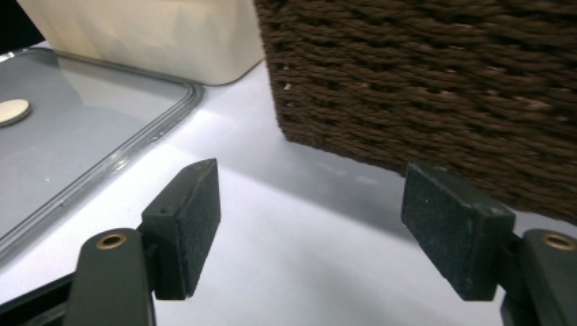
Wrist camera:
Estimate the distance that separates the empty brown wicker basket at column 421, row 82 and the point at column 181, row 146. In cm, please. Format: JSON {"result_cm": 15.5}
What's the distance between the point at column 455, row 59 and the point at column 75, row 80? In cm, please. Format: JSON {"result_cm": 33.3}
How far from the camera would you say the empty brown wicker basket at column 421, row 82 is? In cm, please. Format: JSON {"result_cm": 13.2}
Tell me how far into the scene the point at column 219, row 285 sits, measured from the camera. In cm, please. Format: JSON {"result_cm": 13.4}
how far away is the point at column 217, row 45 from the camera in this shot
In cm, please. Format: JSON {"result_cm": 23.1}
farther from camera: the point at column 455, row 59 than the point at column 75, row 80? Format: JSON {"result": false}
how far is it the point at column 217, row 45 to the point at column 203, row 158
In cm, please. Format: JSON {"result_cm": 9.6}
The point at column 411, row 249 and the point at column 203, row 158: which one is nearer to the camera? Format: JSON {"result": "point at column 411, row 249"}
